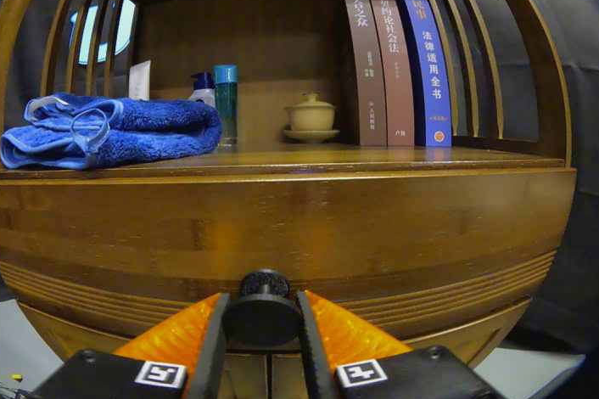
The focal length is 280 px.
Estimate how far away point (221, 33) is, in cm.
44.8
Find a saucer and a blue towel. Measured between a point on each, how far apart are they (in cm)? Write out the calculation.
Saucer: pixel (305, 135), depth ~ 39.2 cm
Blue towel: pixel (143, 139), depth ~ 18.3 cm
Offset across the image ~ 15.0 cm
Depth offset = 39.2 - 18.3 = 20.9 cm
Total distance = sqrt(offset across the image**2 + depth offset**2) = sqrt(15.0**2 + 20.9**2) = 25.7 cm
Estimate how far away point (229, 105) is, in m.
0.40
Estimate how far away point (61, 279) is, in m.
0.15
